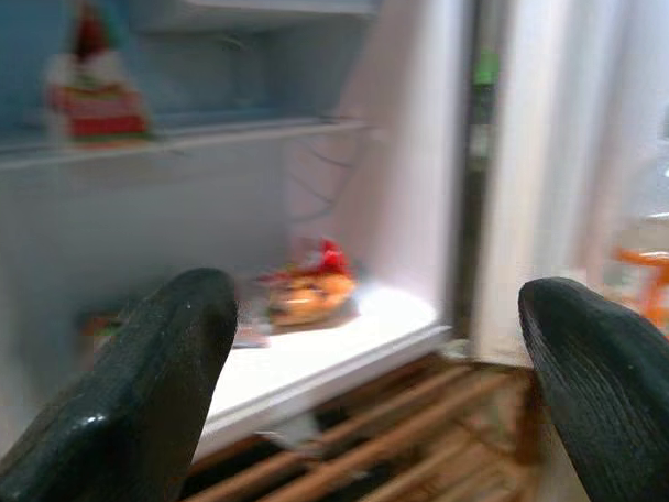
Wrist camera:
The depth at point (340,221) is 58 centimetres.
Between point (460,15) and point (94,78), the greater distance from the camera belongs to point (460,15).
Relative to the camera, point (503,288) sits at a depth of 41 centimetres.
